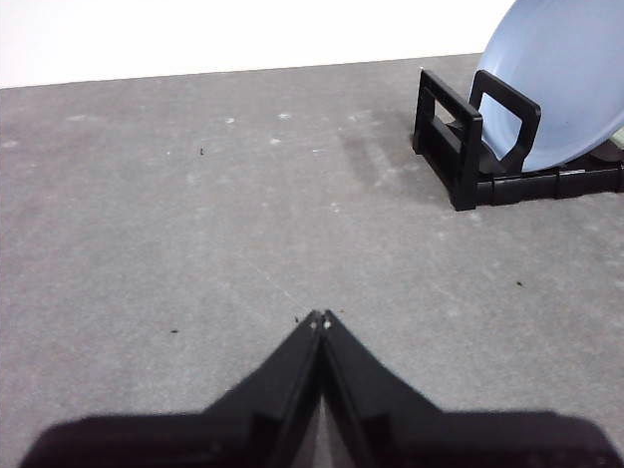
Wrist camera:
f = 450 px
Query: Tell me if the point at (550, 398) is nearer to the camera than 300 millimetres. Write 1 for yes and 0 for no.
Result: 1
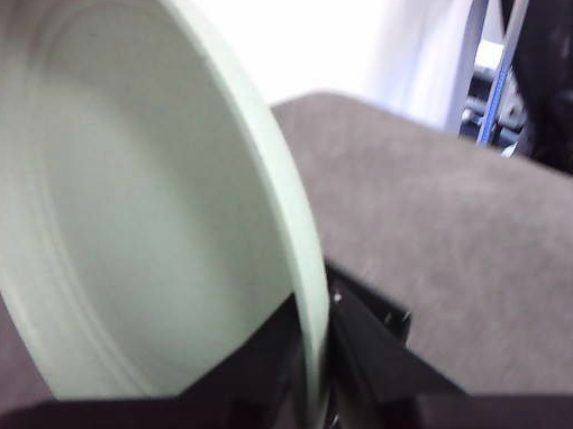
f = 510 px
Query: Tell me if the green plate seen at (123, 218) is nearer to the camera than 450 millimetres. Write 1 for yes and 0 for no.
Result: 1
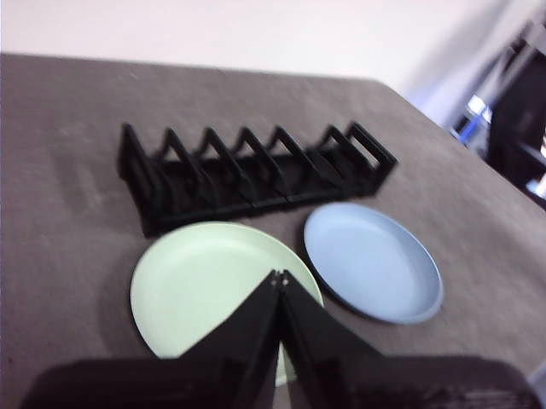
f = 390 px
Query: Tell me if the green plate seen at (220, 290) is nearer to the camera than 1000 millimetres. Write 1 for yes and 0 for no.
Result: 1
